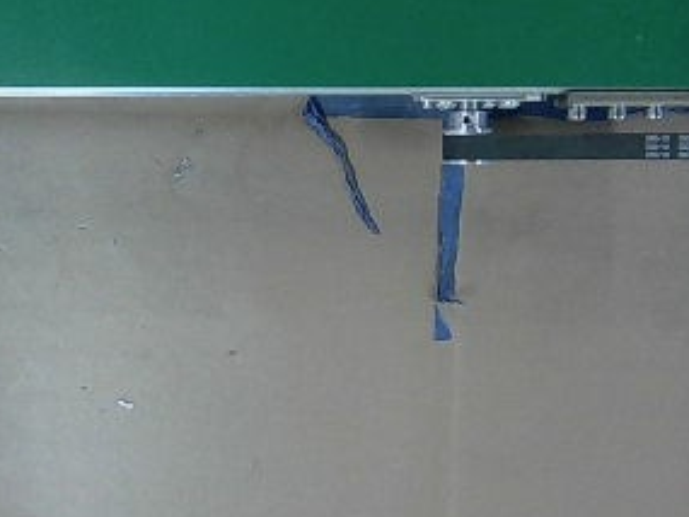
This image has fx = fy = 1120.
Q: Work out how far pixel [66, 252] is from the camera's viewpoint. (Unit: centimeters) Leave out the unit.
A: 49
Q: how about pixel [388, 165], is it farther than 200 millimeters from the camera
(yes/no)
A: yes
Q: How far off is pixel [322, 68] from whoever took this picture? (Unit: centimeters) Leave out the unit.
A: 41
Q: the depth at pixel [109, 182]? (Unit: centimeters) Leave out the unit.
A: 49
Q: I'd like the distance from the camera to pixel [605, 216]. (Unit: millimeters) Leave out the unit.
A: 490
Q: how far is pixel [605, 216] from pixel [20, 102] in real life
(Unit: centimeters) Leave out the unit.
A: 26
